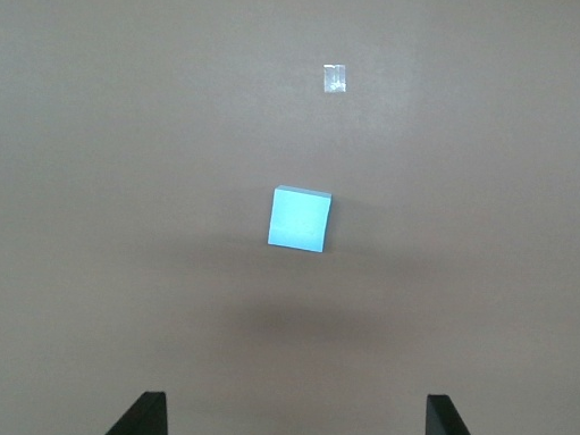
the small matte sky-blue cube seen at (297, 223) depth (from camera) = 47.1 centimeters
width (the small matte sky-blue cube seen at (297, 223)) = 5.9 centimeters
